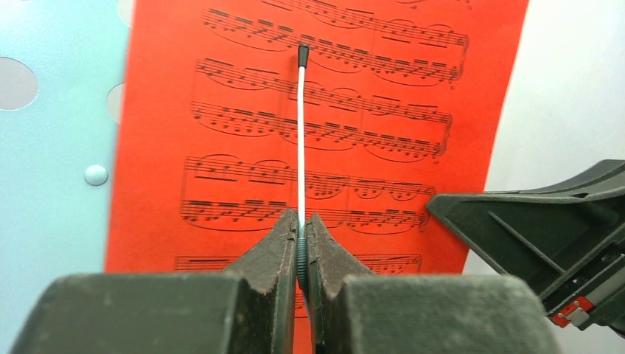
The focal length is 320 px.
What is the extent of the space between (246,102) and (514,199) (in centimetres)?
16.5

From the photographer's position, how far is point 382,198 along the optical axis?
19.9 cm

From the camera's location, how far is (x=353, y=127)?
0.629 feet

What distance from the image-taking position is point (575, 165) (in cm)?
38.3

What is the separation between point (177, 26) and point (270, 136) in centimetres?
7.0

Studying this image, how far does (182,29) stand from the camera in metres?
0.154

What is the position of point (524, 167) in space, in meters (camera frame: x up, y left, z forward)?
(0.014, -0.250, 0.362)

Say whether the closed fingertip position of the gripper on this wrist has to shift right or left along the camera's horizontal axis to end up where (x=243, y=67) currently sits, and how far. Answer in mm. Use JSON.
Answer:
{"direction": "left", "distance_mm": 31}

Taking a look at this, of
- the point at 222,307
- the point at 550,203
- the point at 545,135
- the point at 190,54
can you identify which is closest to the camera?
the point at 222,307

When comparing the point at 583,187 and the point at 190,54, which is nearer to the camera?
the point at 190,54

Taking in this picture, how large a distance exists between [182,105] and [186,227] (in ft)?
0.207

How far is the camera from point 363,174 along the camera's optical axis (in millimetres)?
194

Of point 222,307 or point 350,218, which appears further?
point 350,218

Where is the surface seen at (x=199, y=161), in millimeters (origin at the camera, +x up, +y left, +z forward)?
(10, 56, 166)

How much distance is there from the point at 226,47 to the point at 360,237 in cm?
13.2

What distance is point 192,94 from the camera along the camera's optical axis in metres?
0.160

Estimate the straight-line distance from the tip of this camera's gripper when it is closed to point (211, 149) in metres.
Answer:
0.061

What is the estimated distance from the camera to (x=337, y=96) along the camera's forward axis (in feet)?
0.616

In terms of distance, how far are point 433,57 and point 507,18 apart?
6.0 cm

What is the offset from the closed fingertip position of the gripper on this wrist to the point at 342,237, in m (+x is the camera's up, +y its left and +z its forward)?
(-0.017, -0.024, 0.046)

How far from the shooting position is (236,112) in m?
0.169

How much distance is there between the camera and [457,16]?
0.200 m

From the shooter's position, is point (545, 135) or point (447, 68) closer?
point (447, 68)

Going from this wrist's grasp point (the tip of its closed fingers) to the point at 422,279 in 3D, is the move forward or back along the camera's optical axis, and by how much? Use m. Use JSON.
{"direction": "back", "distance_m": 0.116}

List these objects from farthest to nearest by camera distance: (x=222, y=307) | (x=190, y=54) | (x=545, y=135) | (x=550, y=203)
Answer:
(x=545, y=135) > (x=550, y=203) > (x=190, y=54) > (x=222, y=307)

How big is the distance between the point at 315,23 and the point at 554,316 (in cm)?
21.0

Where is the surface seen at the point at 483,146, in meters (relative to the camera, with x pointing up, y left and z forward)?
(0.023, -0.119, 0.212)
